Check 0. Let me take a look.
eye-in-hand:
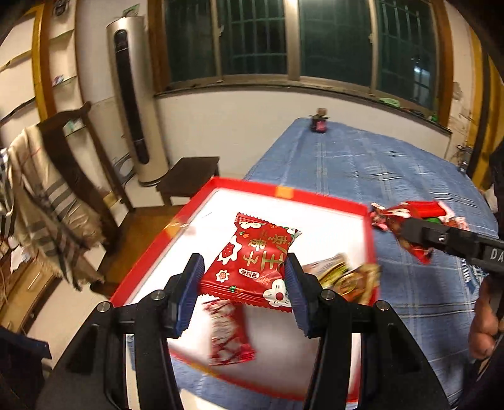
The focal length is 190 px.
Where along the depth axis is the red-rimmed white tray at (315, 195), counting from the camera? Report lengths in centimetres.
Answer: ~27.9 cm
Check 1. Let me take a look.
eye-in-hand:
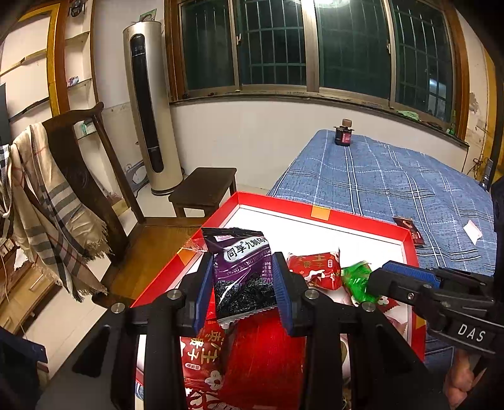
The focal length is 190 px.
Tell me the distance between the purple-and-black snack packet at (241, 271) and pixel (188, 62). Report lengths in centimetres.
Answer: ~205.5 cm
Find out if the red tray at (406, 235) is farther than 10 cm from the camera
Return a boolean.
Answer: true
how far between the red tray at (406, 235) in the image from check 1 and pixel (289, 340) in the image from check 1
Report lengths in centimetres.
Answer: ~20.8 cm
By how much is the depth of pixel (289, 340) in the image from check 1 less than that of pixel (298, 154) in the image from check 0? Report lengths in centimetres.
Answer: 35.1 cm
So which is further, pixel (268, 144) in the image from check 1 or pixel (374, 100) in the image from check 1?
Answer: pixel (268, 144) in the image from check 1
